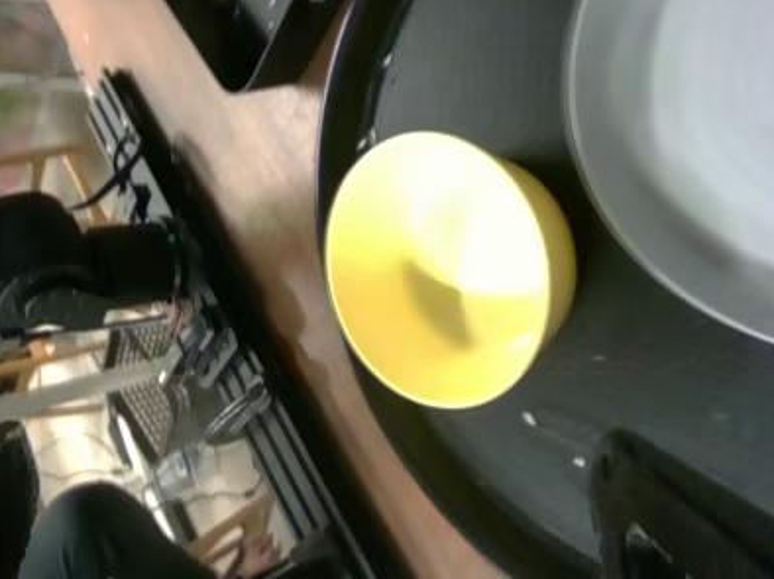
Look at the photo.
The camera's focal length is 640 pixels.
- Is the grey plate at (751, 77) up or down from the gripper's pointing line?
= up
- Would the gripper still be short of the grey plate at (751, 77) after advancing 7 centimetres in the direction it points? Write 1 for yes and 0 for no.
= 1
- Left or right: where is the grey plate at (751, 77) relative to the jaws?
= right
